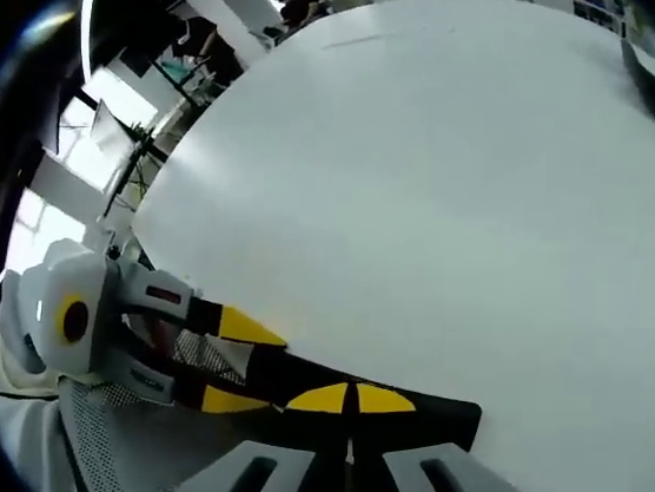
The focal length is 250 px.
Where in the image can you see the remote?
(441,419)

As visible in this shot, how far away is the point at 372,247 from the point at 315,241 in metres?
0.048

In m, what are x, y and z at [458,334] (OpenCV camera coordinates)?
(0.071, 0.048, 0.115)

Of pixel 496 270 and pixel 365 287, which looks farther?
pixel 365 287

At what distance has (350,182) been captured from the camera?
201 mm

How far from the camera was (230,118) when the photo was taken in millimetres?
468

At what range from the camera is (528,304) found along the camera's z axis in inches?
3.98

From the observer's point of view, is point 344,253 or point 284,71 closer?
point 344,253

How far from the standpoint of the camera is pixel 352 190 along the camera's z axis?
0.645 feet

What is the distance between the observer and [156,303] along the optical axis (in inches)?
5.13

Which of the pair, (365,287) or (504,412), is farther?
(365,287)

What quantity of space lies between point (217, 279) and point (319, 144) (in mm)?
174

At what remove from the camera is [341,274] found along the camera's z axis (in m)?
0.168

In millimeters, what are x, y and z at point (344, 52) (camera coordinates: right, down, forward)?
(23, -376, 373)

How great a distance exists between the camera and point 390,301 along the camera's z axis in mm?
143

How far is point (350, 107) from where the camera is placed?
0.846 ft

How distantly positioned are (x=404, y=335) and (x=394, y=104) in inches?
8.87

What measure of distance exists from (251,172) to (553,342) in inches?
13.01
